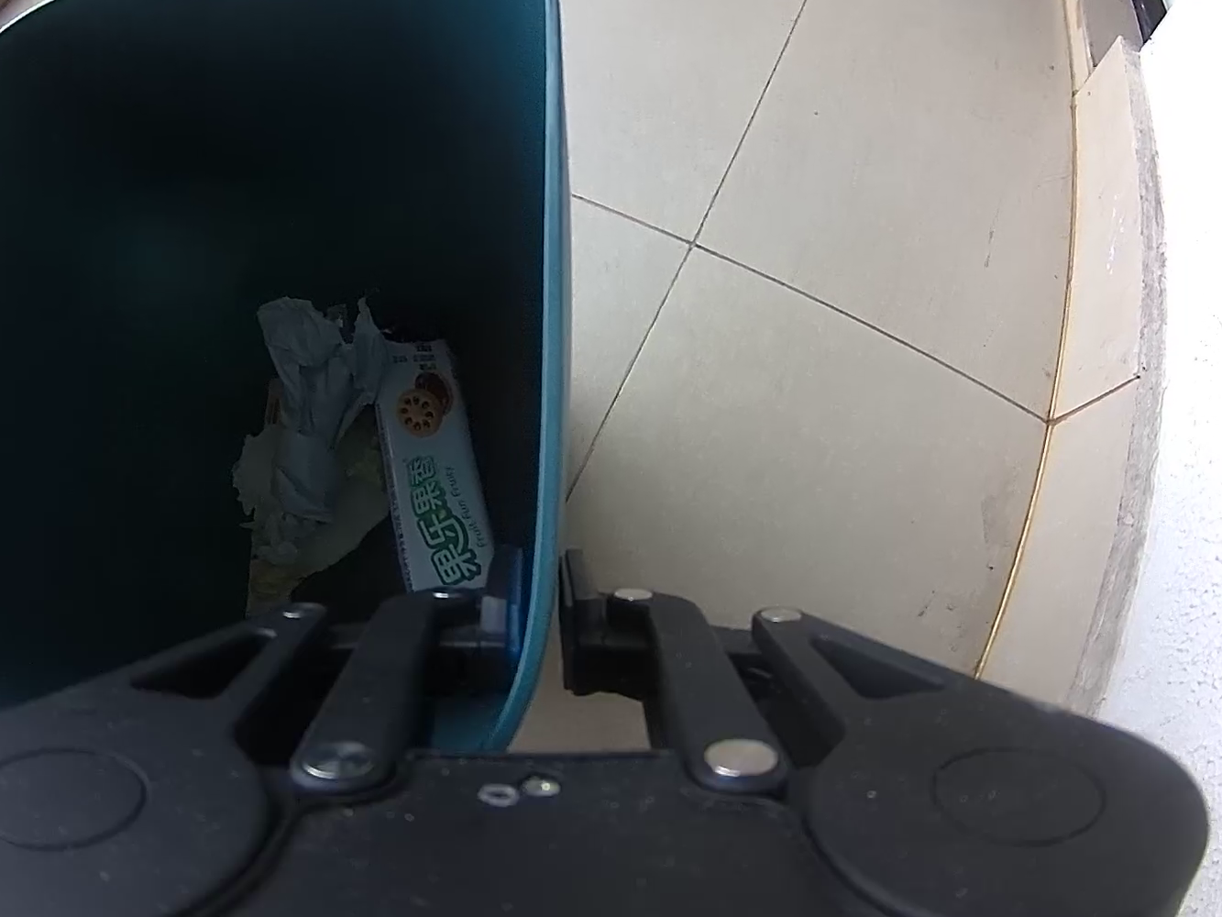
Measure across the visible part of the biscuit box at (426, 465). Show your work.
Actual span: about 4.5 cm
Opposite edges: (385, 473), (474, 457)
Span in pixels = sqrt((474 - 385)^2 + (473 - 457)^2) = 90 px
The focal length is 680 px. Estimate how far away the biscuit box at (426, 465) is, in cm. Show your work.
Depth = focal length * actual span / span in pixels = 680 * 4.5 / 90 = 34.0 cm
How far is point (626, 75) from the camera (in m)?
0.471
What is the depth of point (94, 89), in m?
0.162
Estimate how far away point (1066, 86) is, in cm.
46.9
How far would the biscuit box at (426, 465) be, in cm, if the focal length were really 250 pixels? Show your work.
Depth = focal length * actual span / span in pixels = 250 * 4.5 / 90 = 12.5 cm
